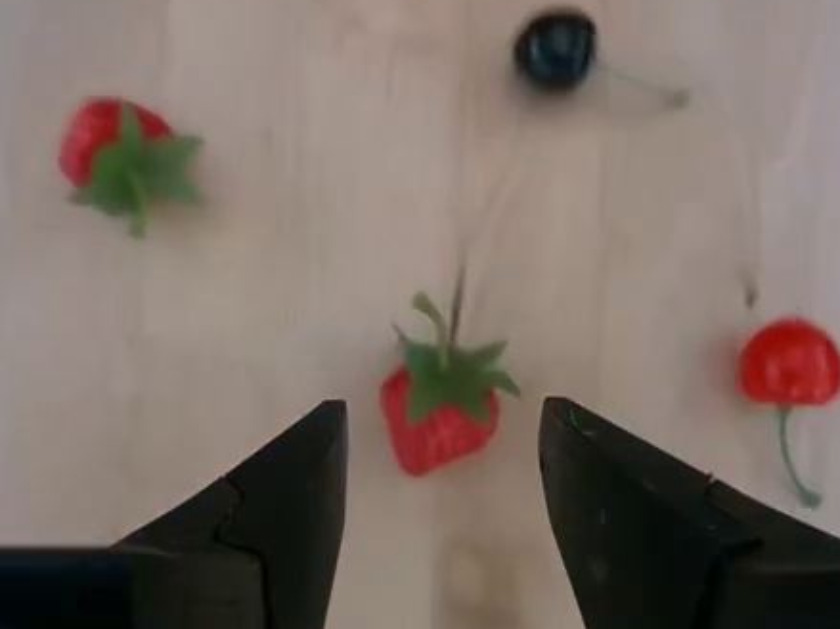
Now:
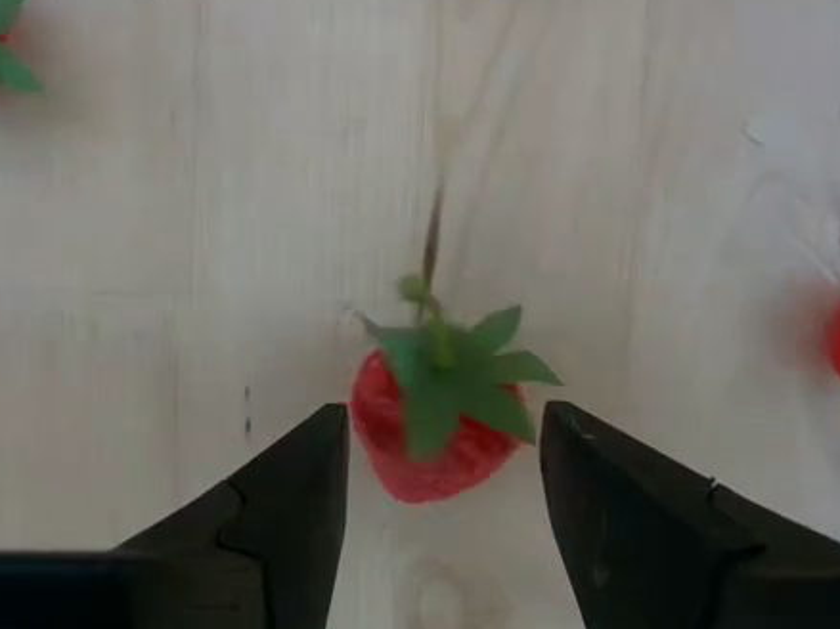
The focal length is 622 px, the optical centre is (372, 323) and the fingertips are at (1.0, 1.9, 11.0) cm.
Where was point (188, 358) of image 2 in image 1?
[282, 385]
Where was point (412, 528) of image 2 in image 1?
[444, 511]
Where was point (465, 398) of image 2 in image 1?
[456, 396]
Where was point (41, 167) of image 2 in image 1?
[195, 251]
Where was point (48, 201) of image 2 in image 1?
[197, 274]
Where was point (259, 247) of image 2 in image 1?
[337, 305]
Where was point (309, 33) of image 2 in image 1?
[373, 161]
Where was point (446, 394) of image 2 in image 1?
[442, 390]
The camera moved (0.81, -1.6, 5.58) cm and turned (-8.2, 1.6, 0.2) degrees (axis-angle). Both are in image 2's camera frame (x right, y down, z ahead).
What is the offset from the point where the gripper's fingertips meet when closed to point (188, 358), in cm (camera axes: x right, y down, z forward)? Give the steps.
Same point in image 1: (282, 385)
Lens distortion: small
Corrected for the turn = (282, 385) rotated by (8.2, -1.6, -0.2) degrees = (265, 296)
Parallax in x = 265 - 188 = 77 px
Pixels from centre = 265 - 372 = -107 px
Depth = (focal length · move right - pixels from centre · move ahead) / parallax = (622 · 0.81 - (-107) · 5.58) / 77 = (503.82 - (-597.06)) / 77 = 1100.88 / 77 = 14.3 cm
Right of the camera = (x - centre x) · depth / focal length = (188 - 372) · 14.3 / 622 = -4.2 cm
Down from the camera = (y - centre y) · depth / focal length = (358 - 323) · 14.3 / 622 = 0.8 cm
Offset = (right, down, depth) - fingertips = (-4.2, 0.8, 14.3) - (1.0, 1.9, 11.0) = (-5.2, -1.1, 3.3) cm
If I closed now, would that point be between the fingertips? no
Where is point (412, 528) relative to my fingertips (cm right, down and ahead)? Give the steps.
Same point in image 1: (444, 511)
Lens distortion: small
Corrected for the turn = (444, 511) rotated by (8.2, -1.6, -0.2) degrees = (425, 417)
Parallax in y = 417 - 528 = -111 px
Pixels from centre = 417 - 323 = 94 px
Depth = (focal length · move down - pixels from centre · move ahead) / parallax = (622 · (-1.6) - 94 · 5.58) / (-111) = (-995.2 - 524.52) / (-111) = -1519.72 / (-111) = 13.7 cm
Right of the camera = (x - centre x) · depth / focal length = (412 - 372) · 13.7 / 622 = 0.9 cm
Down from the camera = (y - centre y) · depth / focal length = (528 - 323) · 13.7 / 622 = 4.5 cm
Offset = (right, down, depth) - fingertips = (0.9, 4.5, 13.7) - (1.0, 1.9, 11.0) = (-0.1, 2.6, 2.7) cm
If I closed now, would that point be between the fingertips? no
